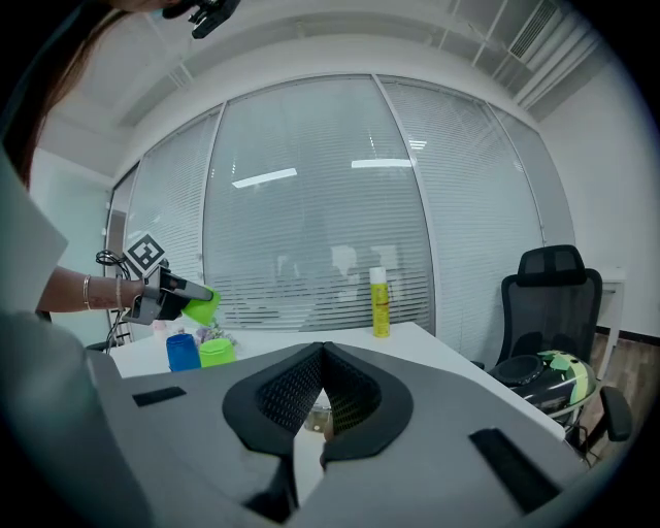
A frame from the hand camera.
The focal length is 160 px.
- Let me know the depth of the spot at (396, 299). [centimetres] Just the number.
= 60.9
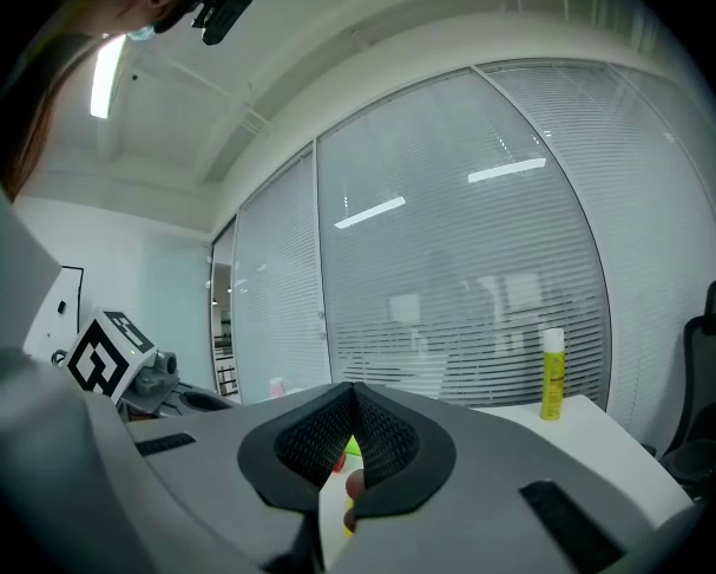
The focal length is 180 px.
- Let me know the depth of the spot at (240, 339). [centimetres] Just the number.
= 125.7
